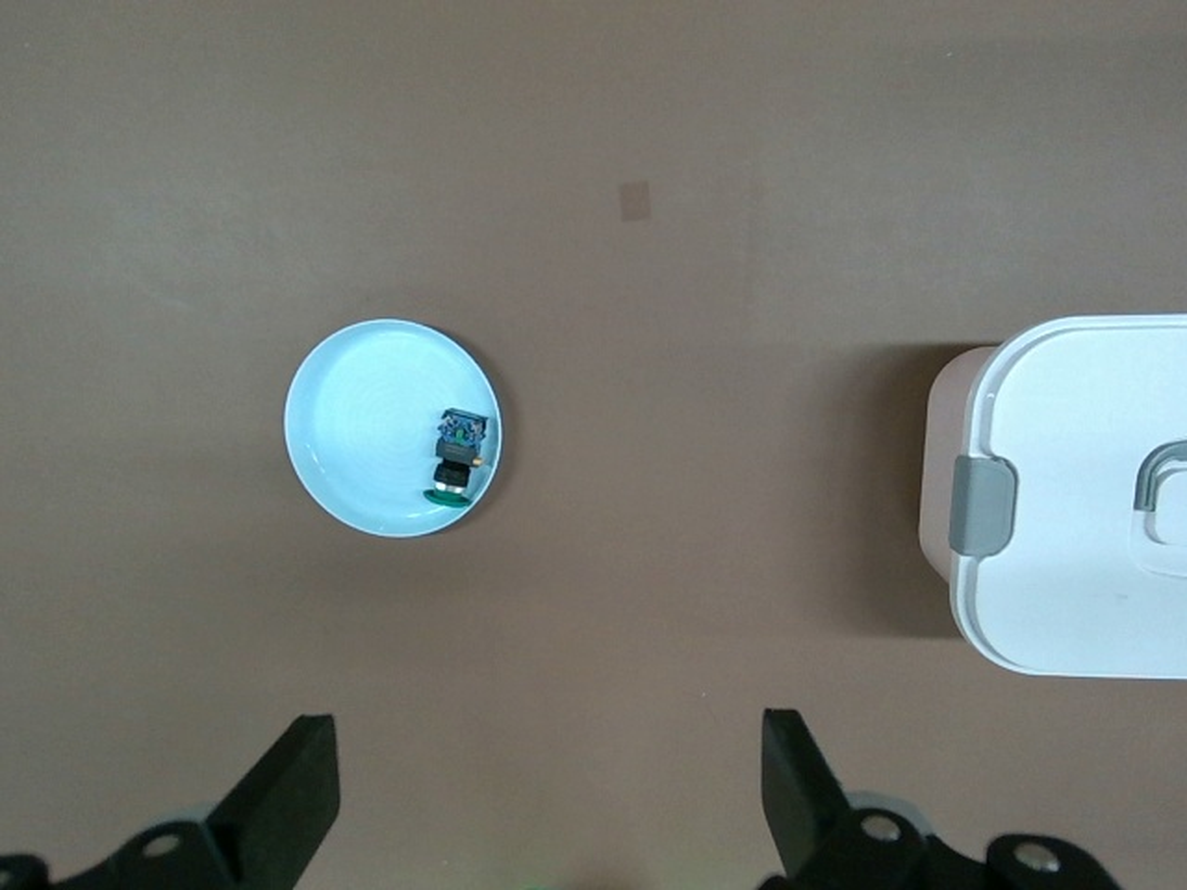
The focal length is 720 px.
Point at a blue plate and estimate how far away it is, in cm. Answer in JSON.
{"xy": [373, 390], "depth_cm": 61.0}
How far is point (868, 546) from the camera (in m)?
0.618
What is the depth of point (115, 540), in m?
0.648
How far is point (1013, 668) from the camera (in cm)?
47.6
